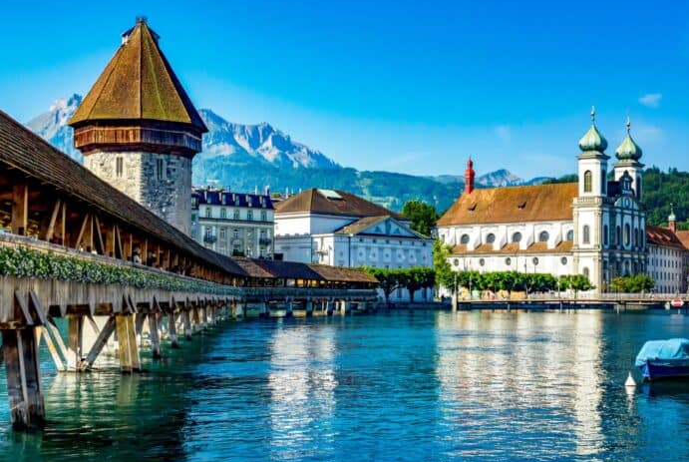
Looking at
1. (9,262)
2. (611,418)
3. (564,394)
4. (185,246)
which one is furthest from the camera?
(185,246)

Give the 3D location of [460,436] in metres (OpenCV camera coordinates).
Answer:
(2.92, 5.19, 28.48)

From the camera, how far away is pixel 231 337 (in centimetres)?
6858

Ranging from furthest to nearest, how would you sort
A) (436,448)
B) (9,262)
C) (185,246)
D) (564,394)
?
(185,246) → (564,394) → (436,448) → (9,262)

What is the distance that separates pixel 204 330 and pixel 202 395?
38738 millimetres

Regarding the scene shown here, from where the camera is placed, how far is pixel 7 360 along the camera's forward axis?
920 inches

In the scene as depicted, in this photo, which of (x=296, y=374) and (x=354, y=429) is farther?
(x=296, y=374)

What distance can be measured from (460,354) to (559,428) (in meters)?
27.7

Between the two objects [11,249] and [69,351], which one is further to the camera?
[69,351]

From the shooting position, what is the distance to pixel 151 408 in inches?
1259

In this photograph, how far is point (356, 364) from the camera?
164 feet

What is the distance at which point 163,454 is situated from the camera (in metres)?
25.0

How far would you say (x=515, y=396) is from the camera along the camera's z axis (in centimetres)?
3751

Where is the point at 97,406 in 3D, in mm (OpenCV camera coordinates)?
(-6955, 4936, 31760)

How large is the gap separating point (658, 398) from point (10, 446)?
2188cm

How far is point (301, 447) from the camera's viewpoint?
1045 inches

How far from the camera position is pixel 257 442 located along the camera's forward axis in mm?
26950

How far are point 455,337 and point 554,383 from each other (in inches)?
1275

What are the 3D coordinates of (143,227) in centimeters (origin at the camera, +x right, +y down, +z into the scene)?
(-650, -13, 3648)

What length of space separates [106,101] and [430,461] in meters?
57.6

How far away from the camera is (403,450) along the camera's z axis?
26.3 m

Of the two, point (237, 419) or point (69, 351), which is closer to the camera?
point (237, 419)

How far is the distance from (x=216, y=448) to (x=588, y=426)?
1056 cm
